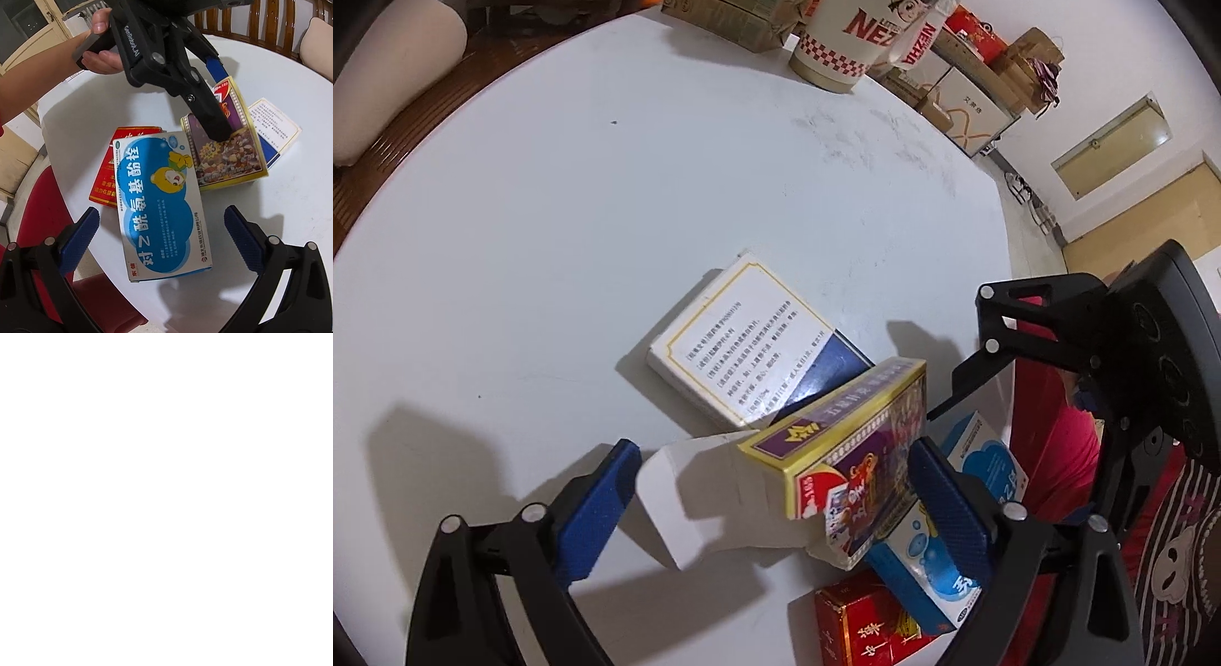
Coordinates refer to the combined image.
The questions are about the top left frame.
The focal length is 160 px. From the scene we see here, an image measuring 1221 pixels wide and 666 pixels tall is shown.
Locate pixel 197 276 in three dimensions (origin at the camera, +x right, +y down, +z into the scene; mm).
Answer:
(26, 91, 106)

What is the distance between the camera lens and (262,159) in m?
0.090

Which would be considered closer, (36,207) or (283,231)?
(283,231)

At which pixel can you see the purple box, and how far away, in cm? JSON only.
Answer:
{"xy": [229, 159], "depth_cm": 10.4}

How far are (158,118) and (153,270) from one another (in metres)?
0.167

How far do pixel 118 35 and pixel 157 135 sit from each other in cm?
8.1

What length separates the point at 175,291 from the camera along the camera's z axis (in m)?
0.104

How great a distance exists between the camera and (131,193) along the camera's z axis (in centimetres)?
10.6

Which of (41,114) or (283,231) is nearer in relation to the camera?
(283,231)

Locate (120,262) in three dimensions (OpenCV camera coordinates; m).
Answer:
(-0.044, 0.093, 0.128)

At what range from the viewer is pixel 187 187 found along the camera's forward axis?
11.1cm

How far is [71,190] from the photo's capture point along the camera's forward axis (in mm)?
184

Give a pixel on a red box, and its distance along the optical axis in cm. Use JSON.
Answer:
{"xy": [109, 176], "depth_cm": 14.6}

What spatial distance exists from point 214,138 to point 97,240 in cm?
15.0

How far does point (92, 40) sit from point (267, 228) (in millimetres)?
255

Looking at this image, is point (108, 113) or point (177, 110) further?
point (108, 113)

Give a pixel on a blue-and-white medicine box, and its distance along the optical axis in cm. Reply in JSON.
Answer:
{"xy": [159, 204], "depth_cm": 10.4}

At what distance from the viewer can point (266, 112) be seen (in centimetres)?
13.4

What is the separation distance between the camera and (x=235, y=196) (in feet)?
0.420

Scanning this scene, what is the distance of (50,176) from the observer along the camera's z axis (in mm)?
287
